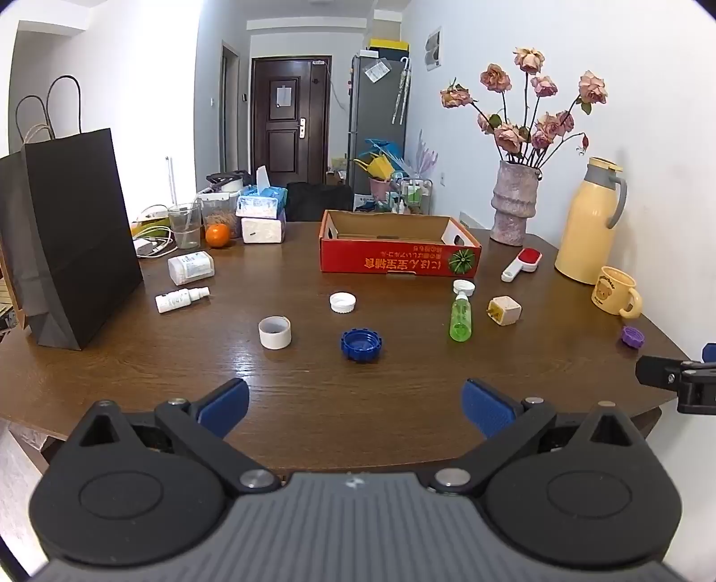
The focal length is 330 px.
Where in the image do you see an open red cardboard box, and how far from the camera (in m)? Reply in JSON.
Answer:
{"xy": [398, 261], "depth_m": 0.653}

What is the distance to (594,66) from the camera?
25.62 inches

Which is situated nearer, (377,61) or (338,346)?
(338,346)

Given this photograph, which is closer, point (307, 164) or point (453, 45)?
point (453, 45)

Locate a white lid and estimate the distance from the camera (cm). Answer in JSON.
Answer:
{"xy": [343, 302], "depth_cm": 53.6}

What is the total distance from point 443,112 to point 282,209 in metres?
1.82

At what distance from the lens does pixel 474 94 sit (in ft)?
5.06

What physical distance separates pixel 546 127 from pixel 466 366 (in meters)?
0.64

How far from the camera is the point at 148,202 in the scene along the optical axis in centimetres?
263.3

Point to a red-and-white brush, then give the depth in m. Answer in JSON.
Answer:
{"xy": [522, 264], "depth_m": 0.717}

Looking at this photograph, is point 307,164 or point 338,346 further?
point 307,164

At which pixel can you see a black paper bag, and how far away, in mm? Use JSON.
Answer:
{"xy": [76, 242], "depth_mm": 383}

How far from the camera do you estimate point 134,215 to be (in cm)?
266.6

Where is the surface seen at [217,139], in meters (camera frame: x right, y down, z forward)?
(-1.536, -1.756, 3.172)

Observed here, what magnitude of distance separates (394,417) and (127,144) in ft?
10.90

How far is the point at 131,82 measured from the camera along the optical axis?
80.07 inches

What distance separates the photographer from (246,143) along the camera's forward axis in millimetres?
4275

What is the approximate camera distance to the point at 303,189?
6.757 feet

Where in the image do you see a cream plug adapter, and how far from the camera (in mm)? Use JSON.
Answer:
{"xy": [505, 310], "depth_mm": 506}

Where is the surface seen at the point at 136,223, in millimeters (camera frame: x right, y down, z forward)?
(-620, -212, 776)

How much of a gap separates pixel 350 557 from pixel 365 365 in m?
0.39

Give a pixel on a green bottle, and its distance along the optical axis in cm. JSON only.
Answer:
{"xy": [460, 317], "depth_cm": 49.2}

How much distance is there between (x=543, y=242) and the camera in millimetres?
963
